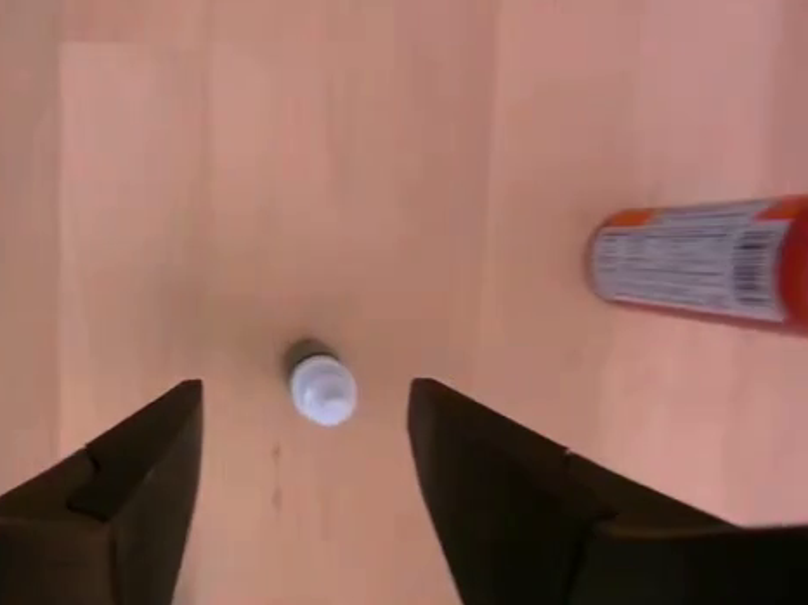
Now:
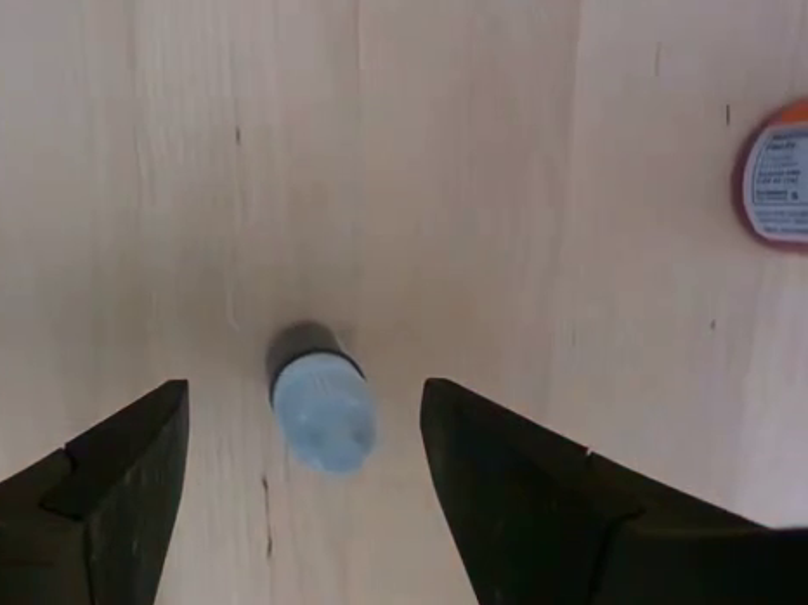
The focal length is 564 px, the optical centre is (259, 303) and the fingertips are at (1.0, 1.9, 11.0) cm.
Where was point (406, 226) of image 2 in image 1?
[376, 272]
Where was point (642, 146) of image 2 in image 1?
[527, 234]
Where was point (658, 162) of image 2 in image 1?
[538, 245]
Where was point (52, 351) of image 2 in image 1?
[133, 348]
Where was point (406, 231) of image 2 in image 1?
[376, 276]
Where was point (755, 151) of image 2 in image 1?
[597, 242]
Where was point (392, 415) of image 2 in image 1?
[368, 401]
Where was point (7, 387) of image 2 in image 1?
[100, 374]
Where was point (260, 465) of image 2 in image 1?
[273, 439]
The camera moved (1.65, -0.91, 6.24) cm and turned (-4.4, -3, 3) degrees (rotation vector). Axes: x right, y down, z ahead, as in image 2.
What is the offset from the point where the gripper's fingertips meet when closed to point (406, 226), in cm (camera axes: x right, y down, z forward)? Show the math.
Match in image 1: (376, 272)
Lens distortion: small
Without the rotation = (376, 272) rotated by (4.4, 3, -3) degrees = (405, 221)
Shift in y = 221 - 226 = -5 px, too small to triangulate
Depth ≈ 12.9 cm
Right of the camera = (x - centre x) * depth / focal length = (406 - 259) * 12.9 / 564 = 3.4 cm
Down from the camera = (y - centre y) * depth / focal length = (226 - 303) * 12.9 / 564 = -1.8 cm
From the fingertips = (right, down, depth) - fingertips = (3.4, -1.8, 12.9) - (1.0, 1.9, 11.0) = (2.4, -3.7, 1.9) cm
Between the fingers? no
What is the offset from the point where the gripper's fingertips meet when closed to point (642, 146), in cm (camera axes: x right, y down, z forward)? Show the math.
Match in image 1: (527, 234)
Lens distortion: small
Without the rotation = (527, 234) rotated by (4.4, 3, -3) degrees = (563, 172)
Shift in x = 563 - 642 = -79 px
Pixels from centre = 563 - 259 = 304 px
Depth = (focal length * move right - pixels from centre * move ahead) / shift = (564 * 1.65 - 304 * 6.24) / (-79) = (930.6 - 1896.96) / (-79) = -966.36 / (-79) = 12.2 cm
Right of the camera ≈ 8.4 cm
Down from the camera ≈ -3.5 cm
From the fingertips = (right, down, depth) - fingertips = (8.4, -3.5, 12.2) - (1.0, 1.9, 11.0) = (7.4, -5.4, 1.2) cm
Between the fingers? no
